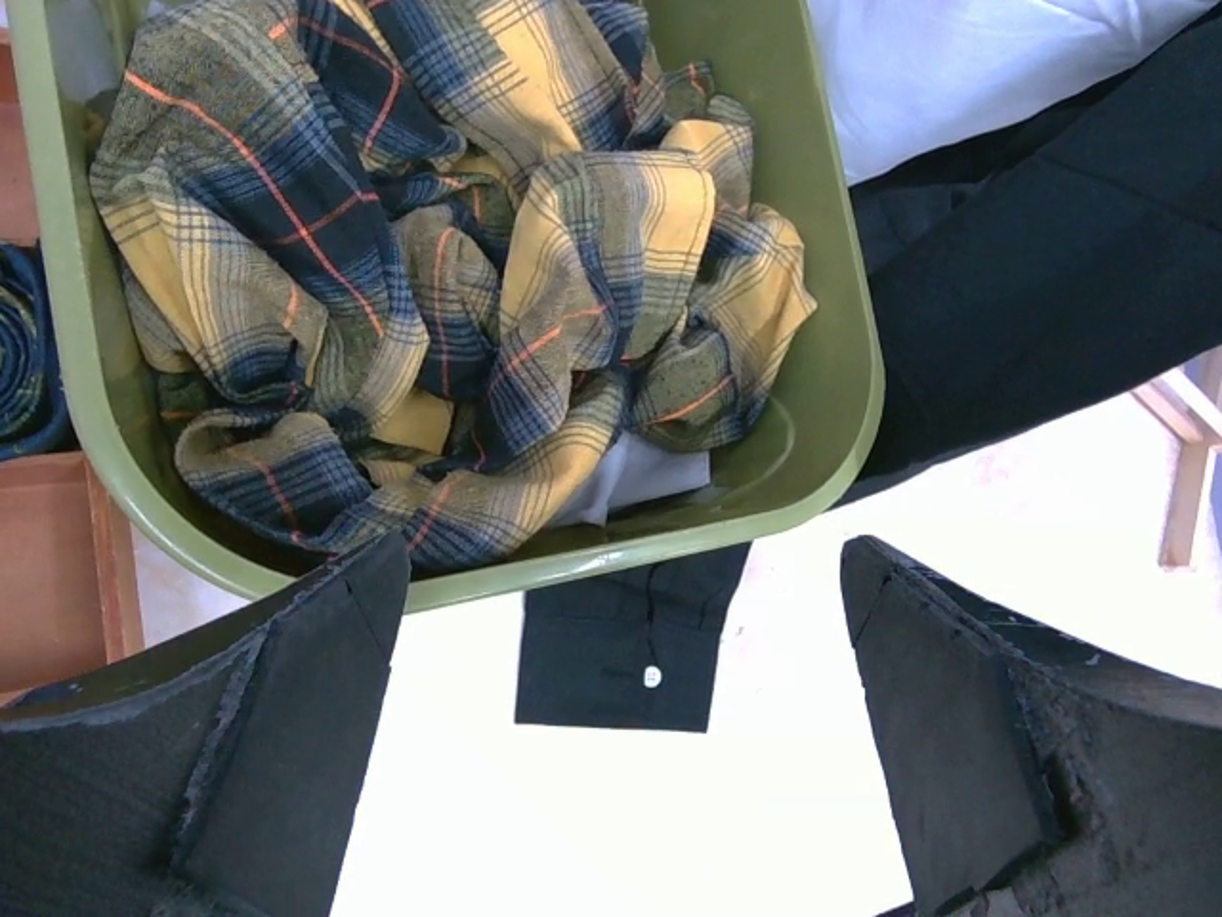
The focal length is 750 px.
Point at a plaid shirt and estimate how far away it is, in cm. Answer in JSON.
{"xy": [443, 243], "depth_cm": 25.7}
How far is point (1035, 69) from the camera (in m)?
0.275
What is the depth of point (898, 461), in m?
0.294
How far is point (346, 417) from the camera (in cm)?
28.5
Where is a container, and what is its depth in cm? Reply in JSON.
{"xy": [799, 459], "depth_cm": 31.4}
